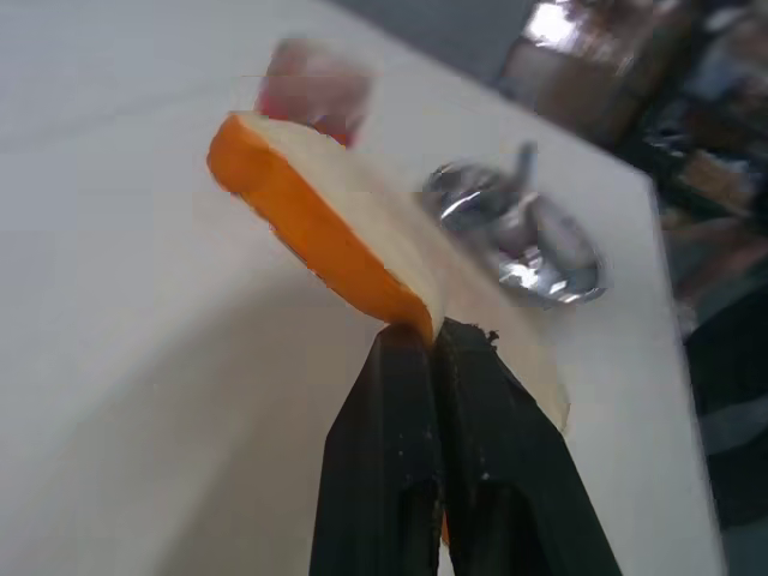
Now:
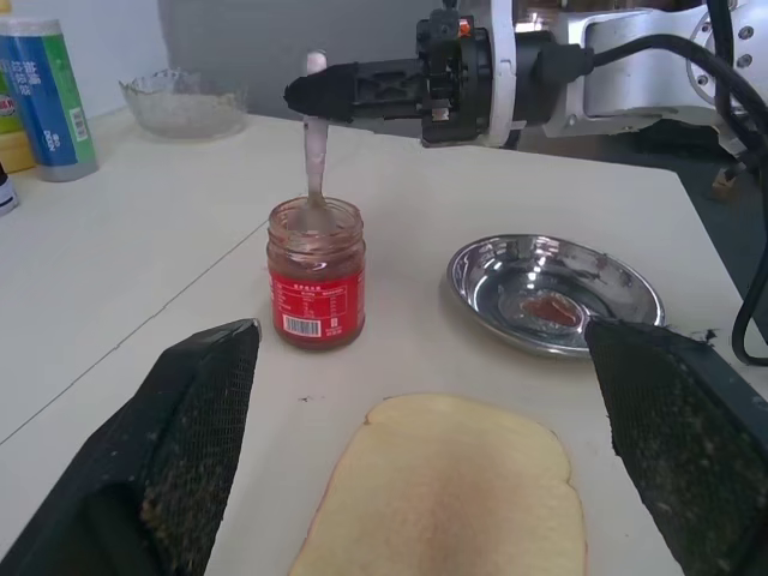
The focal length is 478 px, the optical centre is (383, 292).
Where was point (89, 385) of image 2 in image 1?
[24, 161]
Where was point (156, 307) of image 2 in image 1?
[118, 113]
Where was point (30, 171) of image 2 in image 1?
out of view
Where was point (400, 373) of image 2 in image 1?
hidden
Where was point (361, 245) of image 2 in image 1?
[363, 116]
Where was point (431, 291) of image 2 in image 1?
[406, 197]
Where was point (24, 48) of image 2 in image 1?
out of view
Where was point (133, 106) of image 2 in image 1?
out of view
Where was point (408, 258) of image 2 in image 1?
[391, 162]
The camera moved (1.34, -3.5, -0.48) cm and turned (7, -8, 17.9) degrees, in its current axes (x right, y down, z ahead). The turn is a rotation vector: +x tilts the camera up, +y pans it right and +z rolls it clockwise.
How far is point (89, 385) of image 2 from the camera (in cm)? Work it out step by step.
Match in image 1: (24, 161)
Lens distortion: small
Corrected for the turn = (24, 161) rotated by (-7, 8, -17.9) degrees = (110, 324)
Shift in y = 324 - 385 = -61 px
Pixels from centre = 324 - 292 = 32 px
Depth = (focal length * move down - pixels from centre * move ahead) / shift = (478 * (-3.5) - 32 * (-0.48)) / (-61) = (-1673 - (-15.36)) / (-61) = -1657.64 / (-61) = 27.2 cm
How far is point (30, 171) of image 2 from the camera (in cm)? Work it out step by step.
Match in image 1: out of view, so can't triangulate
Depth by eye ≈ 51.6 cm
